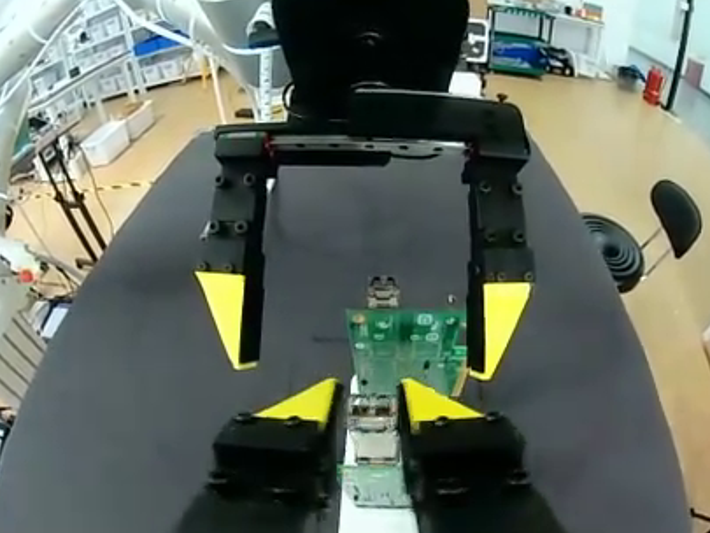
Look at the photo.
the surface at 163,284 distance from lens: 40.5 centimeters
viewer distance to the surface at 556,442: 24.4 centimeters
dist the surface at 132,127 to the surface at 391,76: 343.2 centimeters
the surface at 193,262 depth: 43.0 centimeters
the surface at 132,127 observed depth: 267.9 centimeters
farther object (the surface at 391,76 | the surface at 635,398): the surface at 635,398
